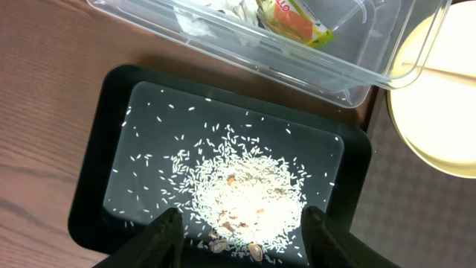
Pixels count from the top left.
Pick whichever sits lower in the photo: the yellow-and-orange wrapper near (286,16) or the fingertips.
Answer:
In the photo, the fingertips appear lower than the yellow-and-orange wrapper near (286,16).
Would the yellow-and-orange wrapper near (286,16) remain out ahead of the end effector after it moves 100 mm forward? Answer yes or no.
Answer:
yes
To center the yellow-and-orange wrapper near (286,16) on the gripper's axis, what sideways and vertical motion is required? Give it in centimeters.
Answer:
The gripper should go 5.0 cm right and 7.3 cm up.
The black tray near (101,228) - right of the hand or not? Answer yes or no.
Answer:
no
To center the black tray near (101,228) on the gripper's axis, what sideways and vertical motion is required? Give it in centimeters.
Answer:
To center the black tray near (101,228) on the tool axis, the gripper moves 15.4 cm left and 13.9 cm down.
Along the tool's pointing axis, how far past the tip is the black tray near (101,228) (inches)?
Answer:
Around 4.8 in forward.
